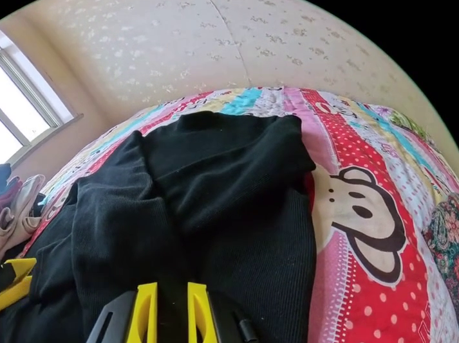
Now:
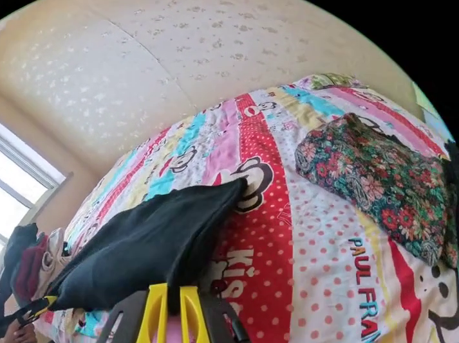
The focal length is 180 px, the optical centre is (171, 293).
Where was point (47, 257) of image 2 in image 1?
[5, 216]
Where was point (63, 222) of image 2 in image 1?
[53, 167]
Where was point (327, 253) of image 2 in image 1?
out of view
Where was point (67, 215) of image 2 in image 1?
[63, 161]
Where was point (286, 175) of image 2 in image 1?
[415, 234]
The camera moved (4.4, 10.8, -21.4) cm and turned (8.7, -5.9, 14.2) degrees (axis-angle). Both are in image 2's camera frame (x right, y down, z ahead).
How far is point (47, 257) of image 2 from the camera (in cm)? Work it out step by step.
In image 1: (5, 216)
Lens distortion: too large to triangulate
Estimated depth ≈ 66.2 cm
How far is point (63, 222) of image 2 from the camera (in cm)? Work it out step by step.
In image 1: (53, 167)
Lens distortion: too large to triangulate
Estimated depth ≈ 160.2 cm
